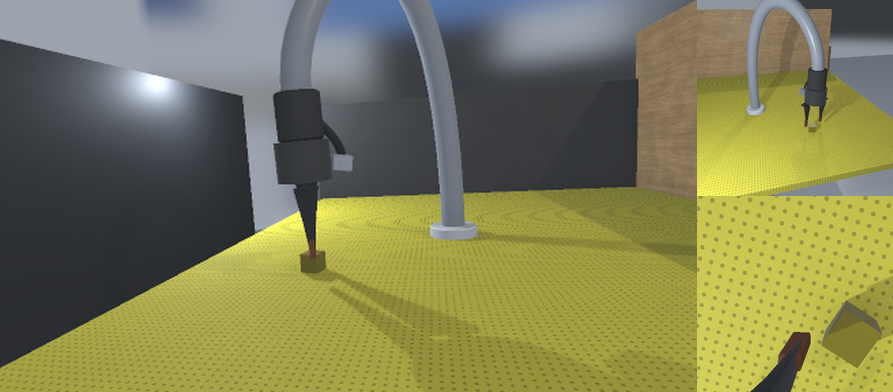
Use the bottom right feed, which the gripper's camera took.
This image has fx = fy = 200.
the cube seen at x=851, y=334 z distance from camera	12.1 cm.
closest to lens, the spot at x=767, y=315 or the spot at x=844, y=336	The spot at x=844, y=336.
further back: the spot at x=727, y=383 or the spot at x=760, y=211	The spot at x=727, y=383.
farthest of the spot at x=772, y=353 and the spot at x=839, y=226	The spot at x=772, y=353.
